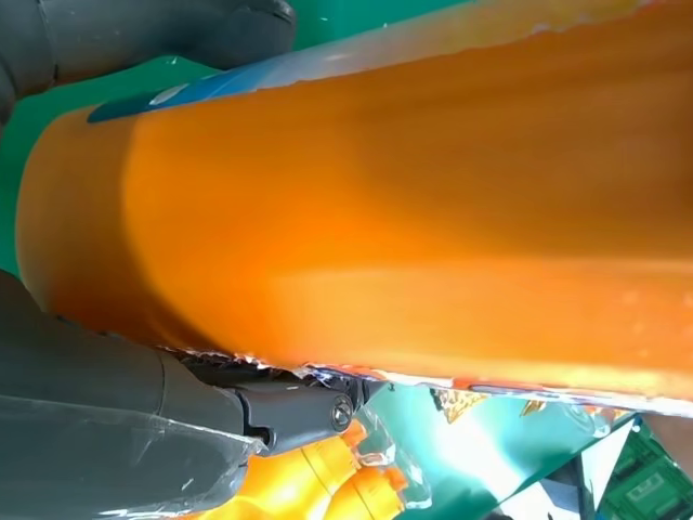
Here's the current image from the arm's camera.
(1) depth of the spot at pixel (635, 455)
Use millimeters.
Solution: 2142 millimeters
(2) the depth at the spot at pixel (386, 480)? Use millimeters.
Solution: 385 millimeters
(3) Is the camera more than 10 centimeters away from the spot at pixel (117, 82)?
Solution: Yes
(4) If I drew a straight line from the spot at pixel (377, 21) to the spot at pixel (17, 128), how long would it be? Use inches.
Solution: 6.2 inches
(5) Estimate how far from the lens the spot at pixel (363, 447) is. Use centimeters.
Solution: 31.4 centimeters
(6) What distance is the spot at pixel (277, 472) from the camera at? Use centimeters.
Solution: 28.8 centimeters
